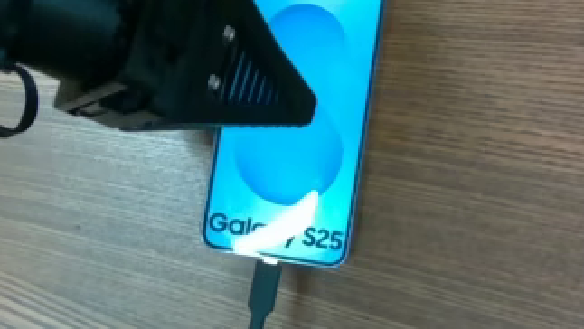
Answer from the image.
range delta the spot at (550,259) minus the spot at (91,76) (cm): 5.0
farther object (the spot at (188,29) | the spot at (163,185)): spot at (163,185)
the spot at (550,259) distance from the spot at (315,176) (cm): 10.4
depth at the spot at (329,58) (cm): 29.1
